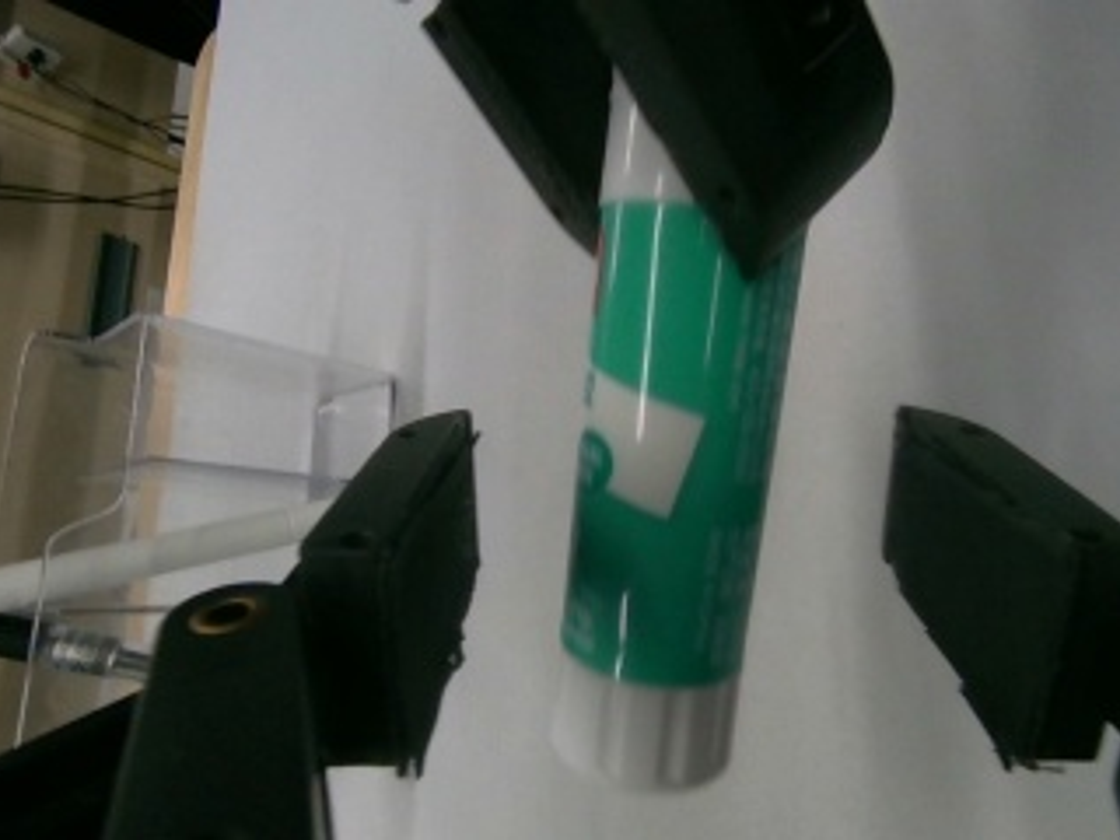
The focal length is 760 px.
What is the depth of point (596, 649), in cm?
9.4
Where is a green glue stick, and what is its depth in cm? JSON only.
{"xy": [691, 341], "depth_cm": 8.4}
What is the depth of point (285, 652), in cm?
6.4
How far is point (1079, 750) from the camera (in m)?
0.07
